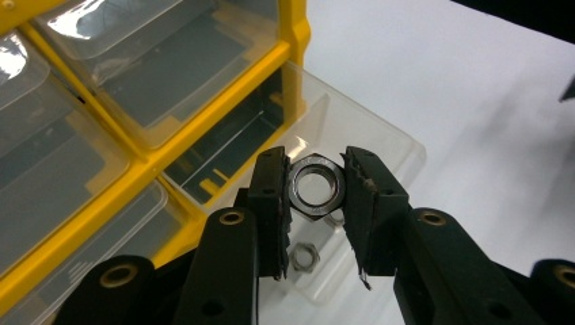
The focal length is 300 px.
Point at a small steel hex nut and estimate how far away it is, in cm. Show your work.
Pixel: (316, 165)
Edges: (300, 159), (330, 211)
Size in the image = sqrt((330 - 300)^2 + (211 - 159)^2) = 60 px
Real size: about 1.8 cm
Depth = focal length * real size / size in the image = 300 * 1.8 / 60 = 9.0 cm
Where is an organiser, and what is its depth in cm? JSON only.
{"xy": [63, 160], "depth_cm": 12.6}
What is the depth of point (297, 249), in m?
0.244
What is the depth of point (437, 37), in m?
0.375
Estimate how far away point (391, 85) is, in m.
0.338
